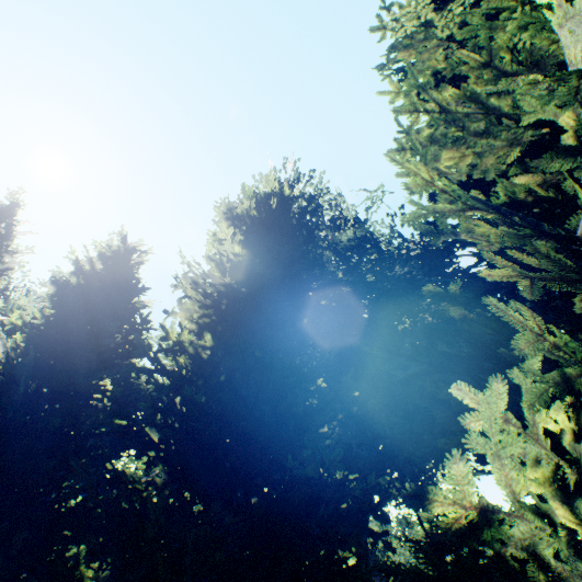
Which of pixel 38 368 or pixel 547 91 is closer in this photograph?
pixel 547 91

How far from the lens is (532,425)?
3230 mm

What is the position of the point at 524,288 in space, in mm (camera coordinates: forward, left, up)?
(3867, -2460, 25)

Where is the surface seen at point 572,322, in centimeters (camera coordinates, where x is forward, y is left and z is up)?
(745, -567, -64)

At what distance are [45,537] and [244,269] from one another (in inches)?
293

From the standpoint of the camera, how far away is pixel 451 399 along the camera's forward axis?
5756 mm

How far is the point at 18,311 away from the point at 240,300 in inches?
246

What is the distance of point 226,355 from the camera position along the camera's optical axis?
25.8 ft

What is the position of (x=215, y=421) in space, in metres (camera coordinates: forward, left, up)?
(7.60, 1.67, -2.84)

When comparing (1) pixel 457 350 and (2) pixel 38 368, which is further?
(2) pixel 38 368

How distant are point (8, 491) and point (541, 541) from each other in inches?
365

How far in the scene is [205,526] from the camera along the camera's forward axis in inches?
217

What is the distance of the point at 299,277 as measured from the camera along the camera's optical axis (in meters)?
10.4

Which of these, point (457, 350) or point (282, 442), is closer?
point (457, 350)

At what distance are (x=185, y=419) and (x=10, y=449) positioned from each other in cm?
381

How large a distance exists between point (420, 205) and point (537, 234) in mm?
1498

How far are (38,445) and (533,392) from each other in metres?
9.00

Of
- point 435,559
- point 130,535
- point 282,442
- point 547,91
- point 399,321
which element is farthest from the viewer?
point 399,321

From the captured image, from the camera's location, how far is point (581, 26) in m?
3.46

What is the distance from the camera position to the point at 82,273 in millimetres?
10935

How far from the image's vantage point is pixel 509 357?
416 centimetres

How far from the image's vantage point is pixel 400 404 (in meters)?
17.7

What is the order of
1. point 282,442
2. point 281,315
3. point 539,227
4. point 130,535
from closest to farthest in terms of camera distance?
point 539,227 → point 130,535 → point 282,442 → point 281,315
